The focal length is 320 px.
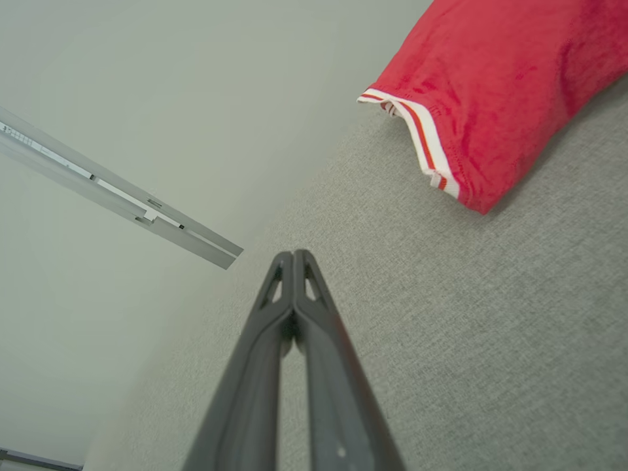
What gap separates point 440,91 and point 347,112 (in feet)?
1.639

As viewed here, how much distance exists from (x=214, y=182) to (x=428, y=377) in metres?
0.638

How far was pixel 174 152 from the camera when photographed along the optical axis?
2.164 ft

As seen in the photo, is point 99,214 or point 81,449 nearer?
point 99,214

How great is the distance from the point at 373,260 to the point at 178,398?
29.9cm

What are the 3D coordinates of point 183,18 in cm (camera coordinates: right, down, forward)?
(-23.3, -39.0, 54.6)

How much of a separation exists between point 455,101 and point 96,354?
107.8 centimetres

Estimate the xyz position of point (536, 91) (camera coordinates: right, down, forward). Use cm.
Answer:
(11.7, -7.6, 17.7)

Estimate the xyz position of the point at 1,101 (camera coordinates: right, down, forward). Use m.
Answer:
(-0.595, -0.257, 0.536)

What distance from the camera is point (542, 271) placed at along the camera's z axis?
6.60 inches

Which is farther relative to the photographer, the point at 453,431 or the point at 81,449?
the point at 81,449

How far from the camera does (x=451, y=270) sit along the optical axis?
0.663 ft

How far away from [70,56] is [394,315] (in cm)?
69.9

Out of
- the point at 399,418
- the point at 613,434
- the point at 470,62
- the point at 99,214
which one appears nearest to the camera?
the point at 613,434

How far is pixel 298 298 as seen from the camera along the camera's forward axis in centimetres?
8.3

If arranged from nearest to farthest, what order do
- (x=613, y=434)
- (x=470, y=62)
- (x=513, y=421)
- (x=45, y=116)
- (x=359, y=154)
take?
1. (x=613, y=434)
2. (x=513, y=421)
3. (x=470, y=62)
4. (x=359, y=154)
5. (x=45, y=116)

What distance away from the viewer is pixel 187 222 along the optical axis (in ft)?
2.455

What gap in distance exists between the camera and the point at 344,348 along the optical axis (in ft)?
0.231

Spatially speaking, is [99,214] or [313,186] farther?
[99,214]

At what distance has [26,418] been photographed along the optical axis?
0.930 meters

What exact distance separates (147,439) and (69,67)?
638 mm

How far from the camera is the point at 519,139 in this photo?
18.1 centimetres

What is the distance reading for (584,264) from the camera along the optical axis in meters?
0.157
